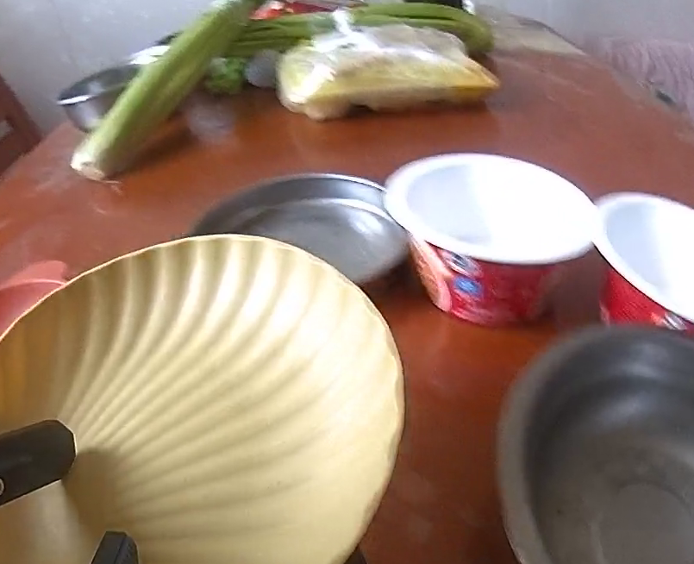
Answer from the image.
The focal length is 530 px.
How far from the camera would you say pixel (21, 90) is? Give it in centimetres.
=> 116.6 cm
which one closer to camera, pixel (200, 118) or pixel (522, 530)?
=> pixel (522, 530)
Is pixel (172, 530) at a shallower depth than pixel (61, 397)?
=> yes
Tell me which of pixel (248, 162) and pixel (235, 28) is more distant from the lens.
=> pixel (235, 28)
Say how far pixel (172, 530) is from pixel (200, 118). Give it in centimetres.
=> 53.3 cm
